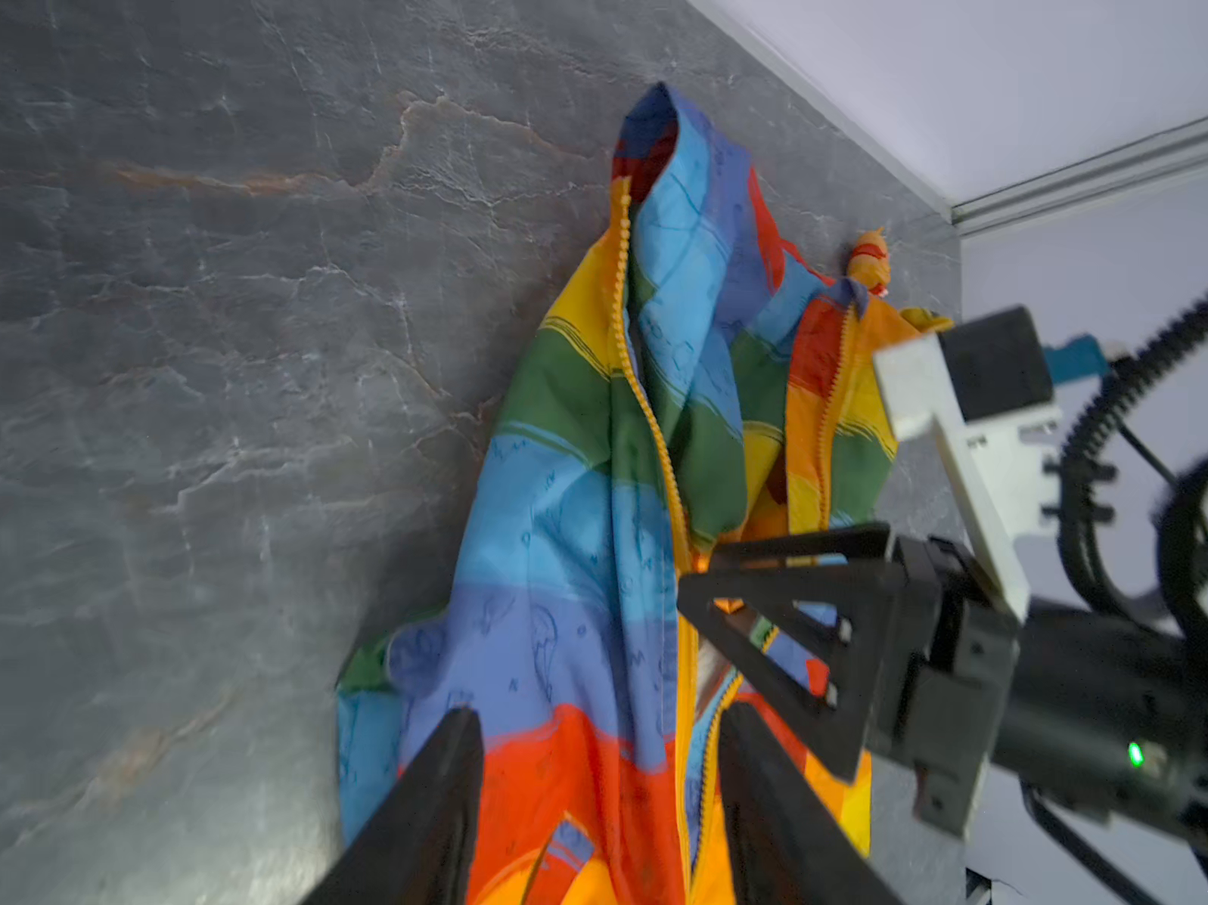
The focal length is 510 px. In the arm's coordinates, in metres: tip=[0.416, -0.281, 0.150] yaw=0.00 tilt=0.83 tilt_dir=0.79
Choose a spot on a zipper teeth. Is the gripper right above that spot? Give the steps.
Zipper teeth: pixel (625, 199)
Going straight down, the gripper lands at: (377, 611)
Offset right in the image: about 0.064 m
Offset up in the image: about 0.146 m
Image right, in the arm's axes = (cos(yaw), sin(yaw)) = (cos(0.00), sin(0.00)) = (1.000, 0.000)
Image up, in the arm's axes = (-sin(yaw), cos(yaw)) = (0.000, 1.000)
Move = offset right * image right + offset up * image up = 0.064 * (1.000, 0.000) + 0.146 * (0.000, 1.000) = (0.064, 0.146) m
New position = tip + move = (0.416, -0.281) + (0.064, 0.146) = (0.480, -0.135) m
Length of the move = sqrt(0.064^2 + 0.146^2) = 0.159 m
Lined up (within 0.02 m)? 0.159 >= 0.02, so no
